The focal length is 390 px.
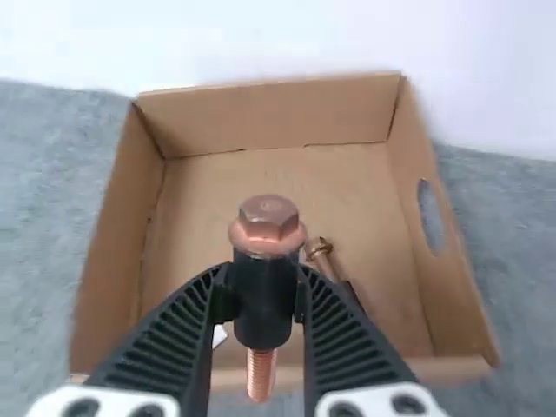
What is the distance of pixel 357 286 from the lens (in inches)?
10.35

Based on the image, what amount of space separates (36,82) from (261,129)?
243 mm

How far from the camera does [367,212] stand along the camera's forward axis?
0.29 m

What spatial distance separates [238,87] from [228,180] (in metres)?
0.07

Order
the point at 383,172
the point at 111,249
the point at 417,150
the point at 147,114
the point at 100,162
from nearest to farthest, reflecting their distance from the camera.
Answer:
the point at 111,249 < the point at 417,150 < the point at 147,114 < the point at 383,172 < the point at 100,162

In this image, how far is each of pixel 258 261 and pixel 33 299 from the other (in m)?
0.24

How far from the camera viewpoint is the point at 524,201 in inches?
11.61

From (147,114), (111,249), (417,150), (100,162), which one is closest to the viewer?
(111,249)

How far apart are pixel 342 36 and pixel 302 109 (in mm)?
57

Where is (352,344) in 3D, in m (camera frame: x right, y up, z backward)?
(0.015, -0.031, -0.091)

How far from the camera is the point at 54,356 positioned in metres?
0.25

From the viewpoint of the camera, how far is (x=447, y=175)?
0.31 meters

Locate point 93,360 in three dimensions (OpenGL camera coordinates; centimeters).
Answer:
(-9.7, -7.7, -19.9)

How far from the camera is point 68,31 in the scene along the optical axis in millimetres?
324

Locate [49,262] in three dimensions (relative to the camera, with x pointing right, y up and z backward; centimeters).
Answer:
(-17.3, -3.9, -28.8)

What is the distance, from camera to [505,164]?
316mm

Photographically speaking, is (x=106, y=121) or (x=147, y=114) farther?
(x=106, y=121)

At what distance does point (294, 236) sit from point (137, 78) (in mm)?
303

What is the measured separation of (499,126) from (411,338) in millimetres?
177

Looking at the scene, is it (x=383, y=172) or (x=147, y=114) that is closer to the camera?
(x=147, y=114)

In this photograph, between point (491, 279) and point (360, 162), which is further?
point (360, 162)

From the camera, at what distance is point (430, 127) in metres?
0.32

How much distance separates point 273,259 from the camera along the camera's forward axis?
4.16 inches
